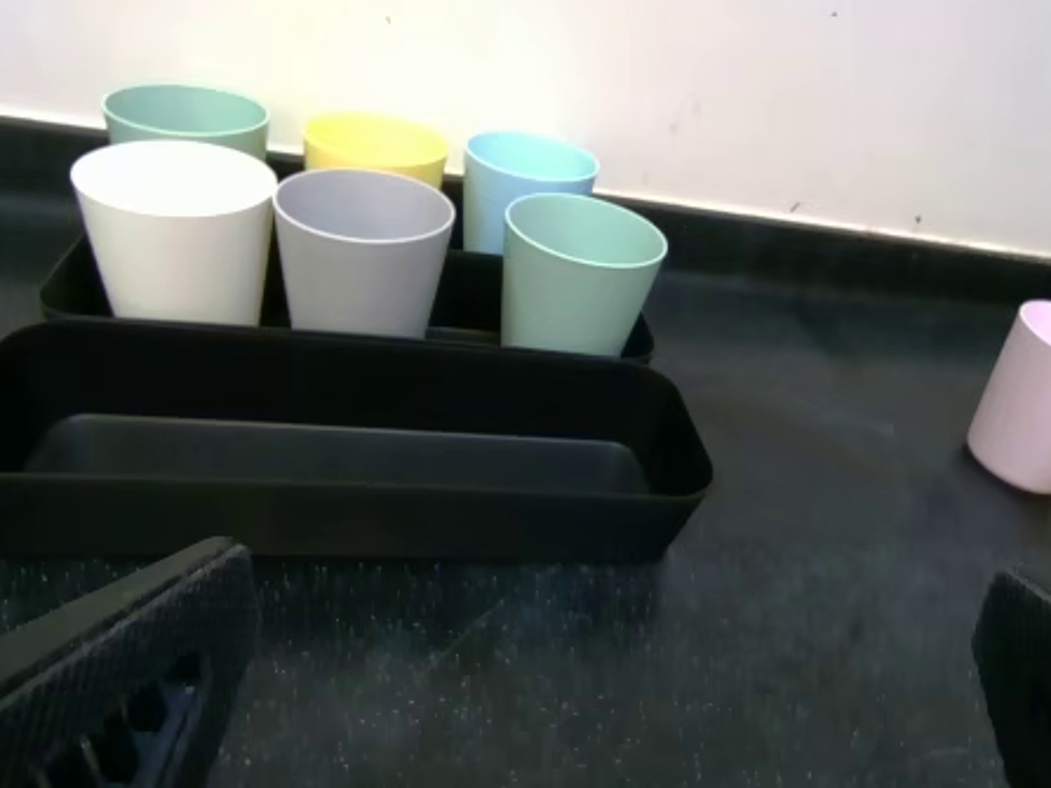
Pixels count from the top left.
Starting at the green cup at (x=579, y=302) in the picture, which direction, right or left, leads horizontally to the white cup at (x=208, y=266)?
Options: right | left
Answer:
left
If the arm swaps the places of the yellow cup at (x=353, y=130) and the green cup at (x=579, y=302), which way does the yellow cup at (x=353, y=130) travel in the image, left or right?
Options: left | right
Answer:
right
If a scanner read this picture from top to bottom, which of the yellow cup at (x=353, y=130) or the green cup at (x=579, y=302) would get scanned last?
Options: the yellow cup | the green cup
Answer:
the green cup
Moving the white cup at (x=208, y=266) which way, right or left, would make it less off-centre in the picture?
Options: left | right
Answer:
right
